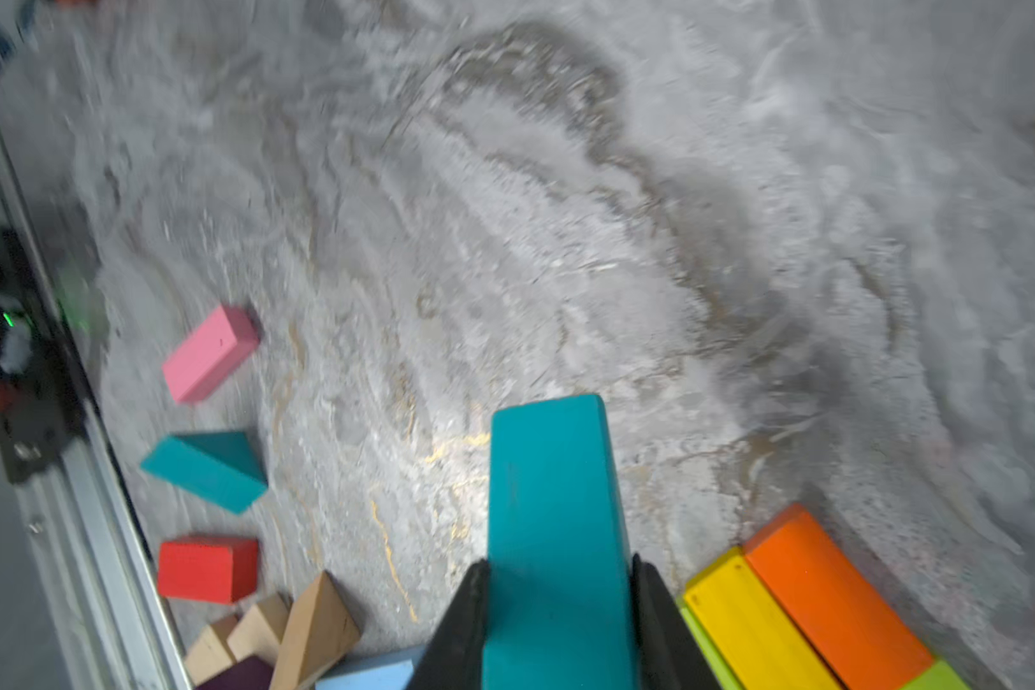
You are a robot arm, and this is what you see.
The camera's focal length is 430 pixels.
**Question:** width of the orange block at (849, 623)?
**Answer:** Something like 2.9 cm.

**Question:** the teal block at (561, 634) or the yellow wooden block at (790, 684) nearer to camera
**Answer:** Pretty sure it's the teal block.

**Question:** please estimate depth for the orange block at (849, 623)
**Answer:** 15.7 cm or so.

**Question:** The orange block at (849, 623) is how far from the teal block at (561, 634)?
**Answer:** Straight line: 13.8 cm.

